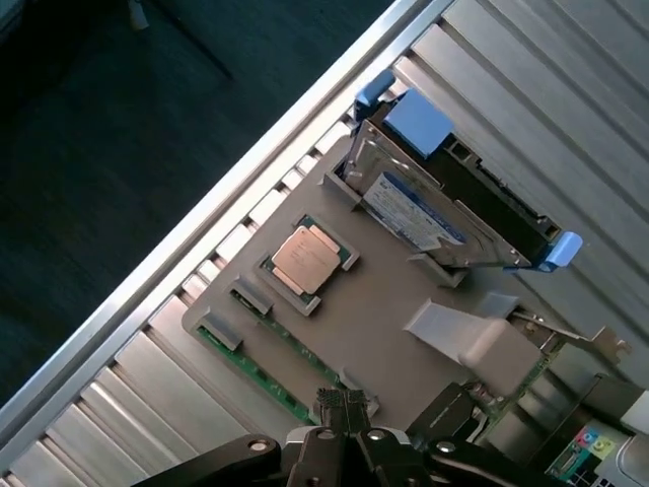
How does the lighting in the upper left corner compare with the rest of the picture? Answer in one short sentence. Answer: The upper left corner is much darker than the rest of the picture.
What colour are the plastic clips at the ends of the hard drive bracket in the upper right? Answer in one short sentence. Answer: The clips are blue.
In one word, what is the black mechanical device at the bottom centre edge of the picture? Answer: Gripper
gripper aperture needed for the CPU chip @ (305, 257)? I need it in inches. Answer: 1.7
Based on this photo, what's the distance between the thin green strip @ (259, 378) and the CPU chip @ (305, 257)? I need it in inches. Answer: 3.8
